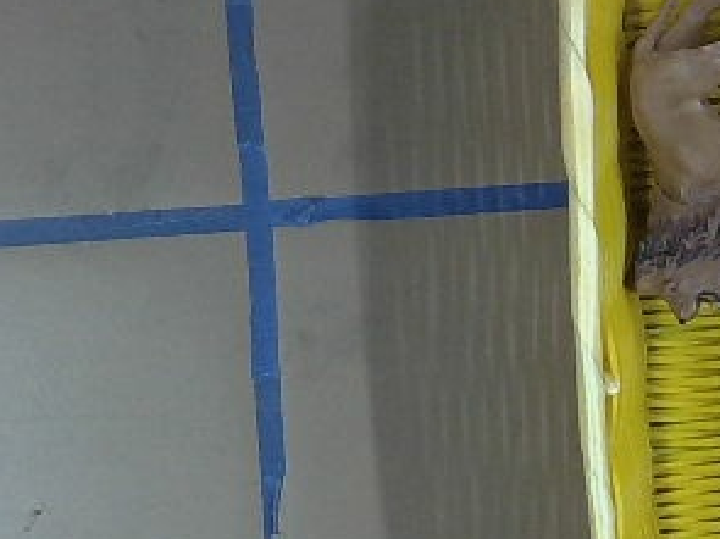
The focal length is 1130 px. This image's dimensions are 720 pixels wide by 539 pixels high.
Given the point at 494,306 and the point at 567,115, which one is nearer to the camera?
the point at 567,115

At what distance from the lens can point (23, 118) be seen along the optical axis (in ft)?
1.333

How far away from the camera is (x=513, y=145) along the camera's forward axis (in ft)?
1.381

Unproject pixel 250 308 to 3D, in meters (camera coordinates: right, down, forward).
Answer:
(-0.041, 0.015, 0.422)

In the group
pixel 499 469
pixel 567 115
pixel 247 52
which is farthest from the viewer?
pixel 499 469

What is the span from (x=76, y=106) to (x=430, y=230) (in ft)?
0.446

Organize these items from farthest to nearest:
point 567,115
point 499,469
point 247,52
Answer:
point 499,469, point 247,52, point 567,115

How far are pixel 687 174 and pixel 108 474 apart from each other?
0.777ft

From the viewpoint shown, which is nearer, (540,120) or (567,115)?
(567,115)

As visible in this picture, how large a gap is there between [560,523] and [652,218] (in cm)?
12.7

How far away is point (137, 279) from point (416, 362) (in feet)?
0.357

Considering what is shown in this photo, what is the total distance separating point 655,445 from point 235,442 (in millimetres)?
159

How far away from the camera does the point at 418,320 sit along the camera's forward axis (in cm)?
42.7

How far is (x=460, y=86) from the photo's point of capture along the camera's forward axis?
0.417 metres

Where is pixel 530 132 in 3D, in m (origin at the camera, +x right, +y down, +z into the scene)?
(0.062, -0.049, 0.421)

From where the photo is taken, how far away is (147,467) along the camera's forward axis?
42.7 centimetres

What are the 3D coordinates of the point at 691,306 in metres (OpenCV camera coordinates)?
(0.113, 0.013, 0.393)

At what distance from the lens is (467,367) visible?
431 millimetres

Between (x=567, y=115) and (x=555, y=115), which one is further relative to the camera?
(x=555, y=115)

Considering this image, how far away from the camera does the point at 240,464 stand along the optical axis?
1.409 ft

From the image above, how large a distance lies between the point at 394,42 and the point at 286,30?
3.9 cm

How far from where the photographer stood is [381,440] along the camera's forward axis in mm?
432

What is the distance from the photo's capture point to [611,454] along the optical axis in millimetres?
366
